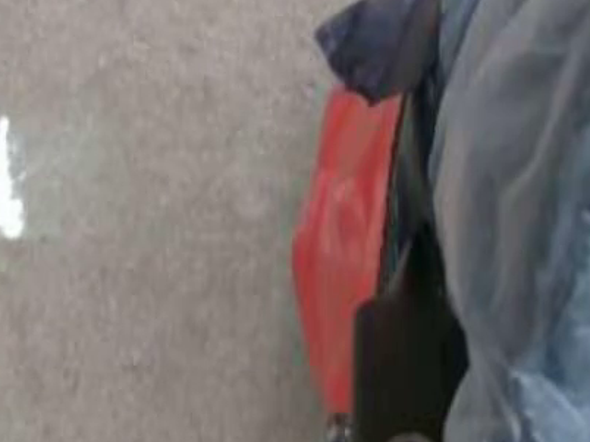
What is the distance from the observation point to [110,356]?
36.1cm

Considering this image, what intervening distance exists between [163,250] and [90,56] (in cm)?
7.7

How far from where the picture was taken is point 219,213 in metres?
0.368

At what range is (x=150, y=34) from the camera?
36.4 centimetres

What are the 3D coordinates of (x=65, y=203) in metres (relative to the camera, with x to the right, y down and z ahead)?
(-0.108, -0.006, 0.358)

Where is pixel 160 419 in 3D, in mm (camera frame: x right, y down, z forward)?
(-66, 75, 364)

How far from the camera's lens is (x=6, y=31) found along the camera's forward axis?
1.162 feet

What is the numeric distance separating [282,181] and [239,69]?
47 millimetres

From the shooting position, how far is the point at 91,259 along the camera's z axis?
1.179ft

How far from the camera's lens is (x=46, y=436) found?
356 mm

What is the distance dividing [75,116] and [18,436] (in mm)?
118

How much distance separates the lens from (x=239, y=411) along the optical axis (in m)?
0.369

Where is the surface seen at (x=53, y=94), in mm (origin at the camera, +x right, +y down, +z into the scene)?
(-113, -45, 357)

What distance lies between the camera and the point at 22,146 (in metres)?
0.355

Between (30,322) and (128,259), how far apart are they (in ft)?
0.165

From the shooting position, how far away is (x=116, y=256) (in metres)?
0.361

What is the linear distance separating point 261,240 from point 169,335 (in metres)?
0.058
